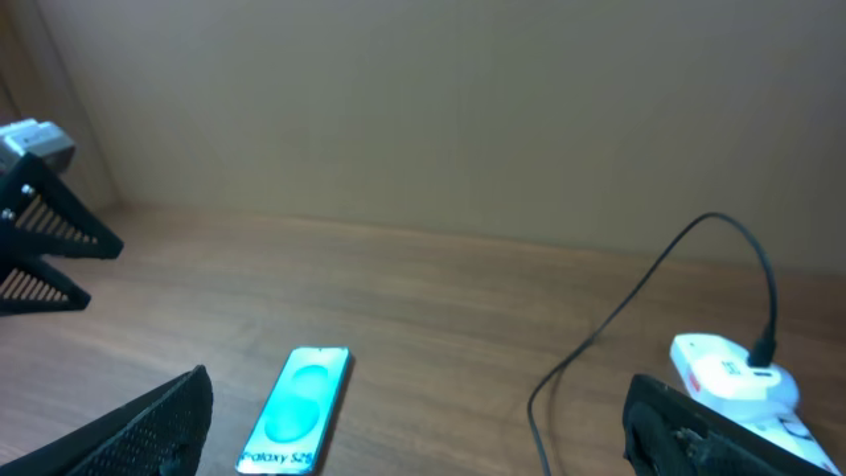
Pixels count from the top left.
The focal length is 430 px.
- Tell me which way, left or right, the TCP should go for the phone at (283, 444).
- Going by the photo, left.
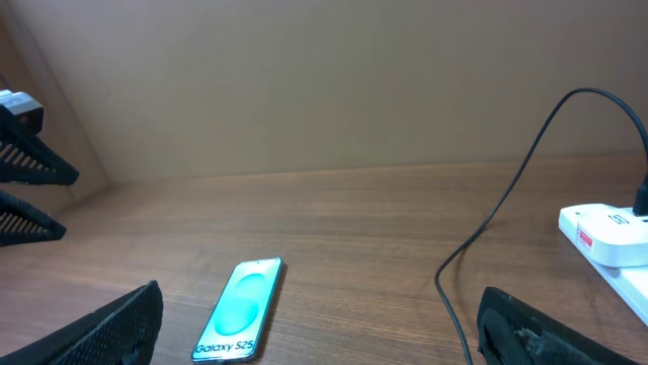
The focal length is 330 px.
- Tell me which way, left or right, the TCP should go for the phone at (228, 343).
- Going by the photo, left.
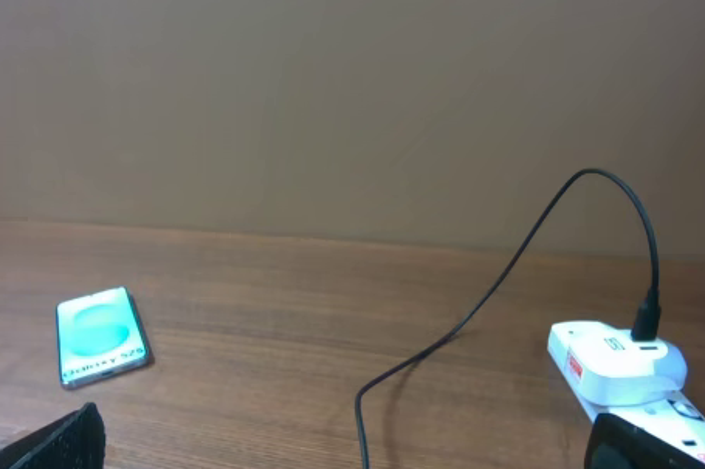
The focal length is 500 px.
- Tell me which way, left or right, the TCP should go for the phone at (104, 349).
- Going by the photo, left.
